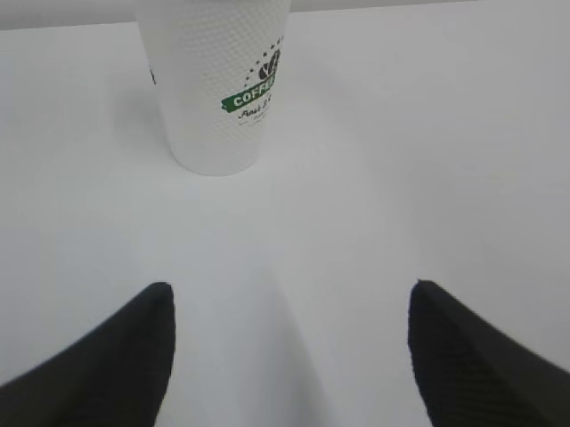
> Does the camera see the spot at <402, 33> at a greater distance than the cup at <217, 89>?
Yes.
